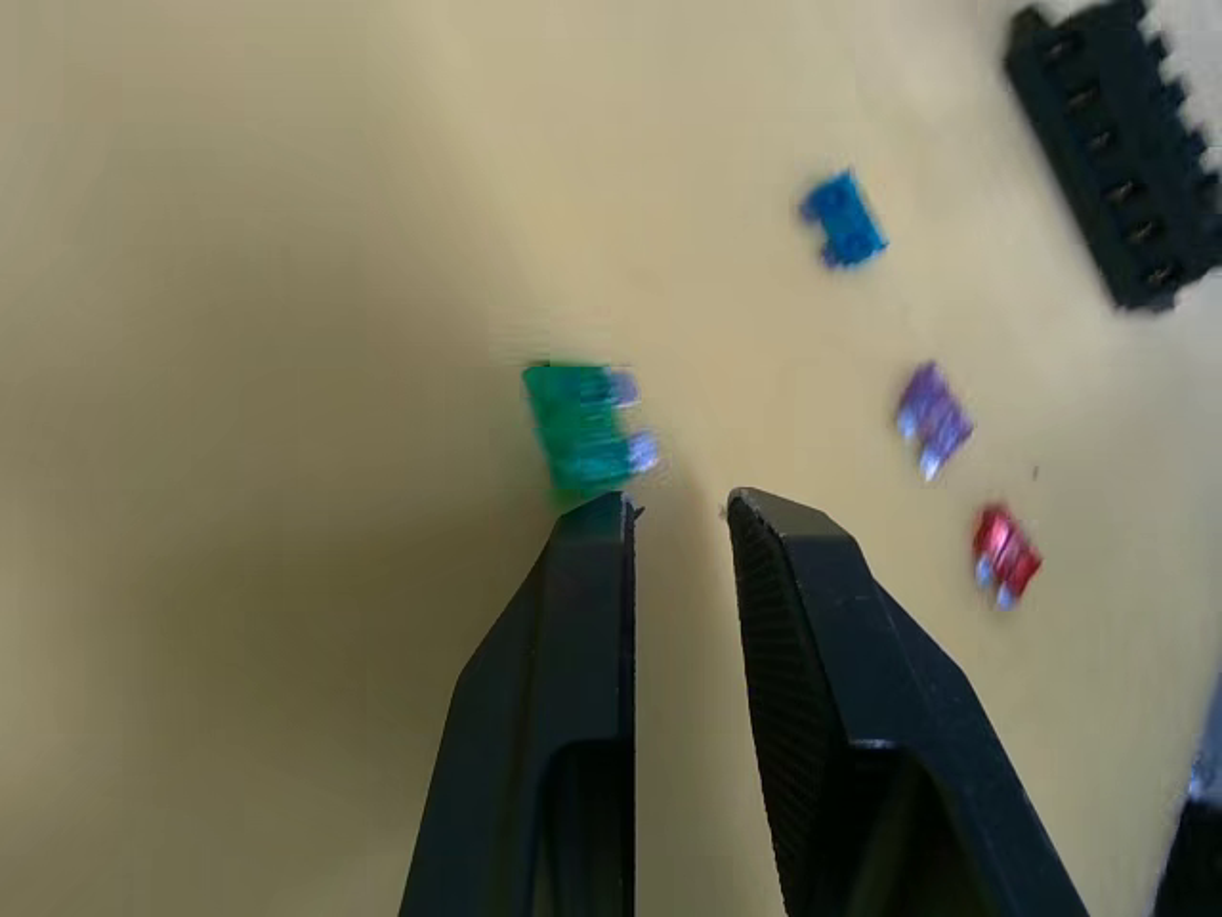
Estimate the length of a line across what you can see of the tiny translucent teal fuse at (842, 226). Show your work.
Real size ≈ 1.7 cm
Endpoints: (821, 185), (862, 263)
Size in pixels = √((862 − 821)² + (263 − 185)²) = 88 px
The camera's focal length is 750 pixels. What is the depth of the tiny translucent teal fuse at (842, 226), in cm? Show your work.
Distance = focal length × real size ÷ size in pixels = 750 × 1.7 ÷ 88 = 14.5 cm
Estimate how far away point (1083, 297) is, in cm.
22.8
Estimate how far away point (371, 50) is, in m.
0.103
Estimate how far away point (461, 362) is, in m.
0.100
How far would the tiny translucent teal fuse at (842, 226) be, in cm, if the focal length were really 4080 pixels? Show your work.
Distance = focal length × real size ÷ size in pixels = 4080 × 1.7 ÷ 88 = 78.8 cm
